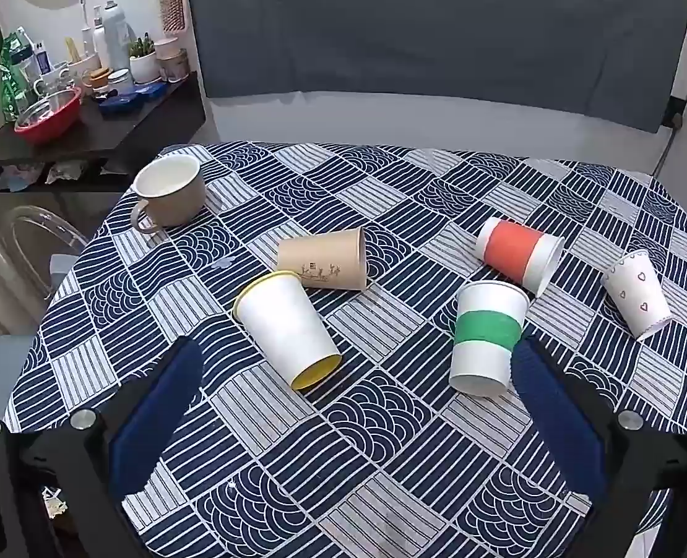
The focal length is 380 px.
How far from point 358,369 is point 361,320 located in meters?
0.06

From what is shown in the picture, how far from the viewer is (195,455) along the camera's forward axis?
0.965 feet

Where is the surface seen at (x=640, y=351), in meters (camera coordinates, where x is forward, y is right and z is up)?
(0.340, 0.344, -0.097)

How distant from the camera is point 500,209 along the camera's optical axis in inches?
19.85

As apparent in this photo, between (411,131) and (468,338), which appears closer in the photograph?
(468,338)

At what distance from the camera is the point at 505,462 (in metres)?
0.28

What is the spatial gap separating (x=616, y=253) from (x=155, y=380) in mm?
562

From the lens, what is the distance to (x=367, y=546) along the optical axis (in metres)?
0.24

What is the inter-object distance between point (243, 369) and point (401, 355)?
0.15m

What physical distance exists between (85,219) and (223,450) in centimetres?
104.1

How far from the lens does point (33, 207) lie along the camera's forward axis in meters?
0.58

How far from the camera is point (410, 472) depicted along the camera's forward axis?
0.939 ft

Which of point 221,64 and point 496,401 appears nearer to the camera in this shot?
point 496,401

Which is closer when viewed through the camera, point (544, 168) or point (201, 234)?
point (201, 234)

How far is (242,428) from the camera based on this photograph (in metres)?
0.32

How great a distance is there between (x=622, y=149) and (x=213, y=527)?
3.624 feet

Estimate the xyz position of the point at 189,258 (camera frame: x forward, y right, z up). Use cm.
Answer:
(45.2, -19.4, 2.2)

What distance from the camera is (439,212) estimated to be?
49.8 cm

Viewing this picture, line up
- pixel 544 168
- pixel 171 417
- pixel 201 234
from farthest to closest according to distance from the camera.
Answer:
pixel 544 168 > pixel 201 234 > pixel 171 417

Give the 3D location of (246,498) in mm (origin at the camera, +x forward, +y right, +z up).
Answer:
(271, -80, -185)

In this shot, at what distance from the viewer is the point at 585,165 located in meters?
0.59

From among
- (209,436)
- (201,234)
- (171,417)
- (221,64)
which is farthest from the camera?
(221,64)

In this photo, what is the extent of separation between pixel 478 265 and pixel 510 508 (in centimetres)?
27.9
